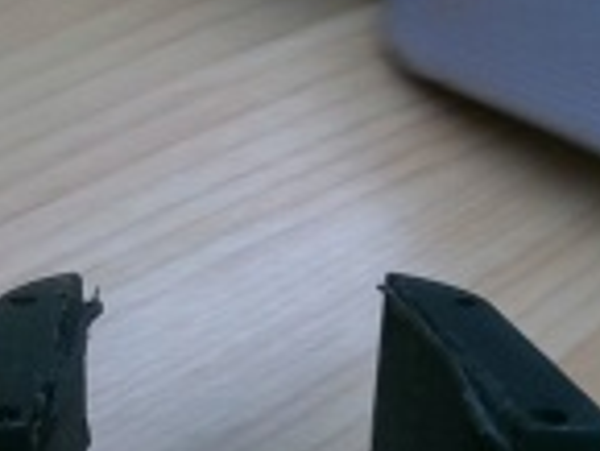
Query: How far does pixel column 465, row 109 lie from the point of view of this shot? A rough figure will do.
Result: about 17 cm
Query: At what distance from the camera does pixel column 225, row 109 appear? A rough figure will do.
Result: about 16 cm
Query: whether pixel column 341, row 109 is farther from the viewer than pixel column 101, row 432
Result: yes
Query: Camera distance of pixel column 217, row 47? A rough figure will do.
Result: about 17 cm
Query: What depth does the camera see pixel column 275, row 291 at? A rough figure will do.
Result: about 14 cm
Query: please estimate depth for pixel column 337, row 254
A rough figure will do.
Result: about 15 cm
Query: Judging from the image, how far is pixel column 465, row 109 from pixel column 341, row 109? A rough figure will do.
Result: about 2 cm
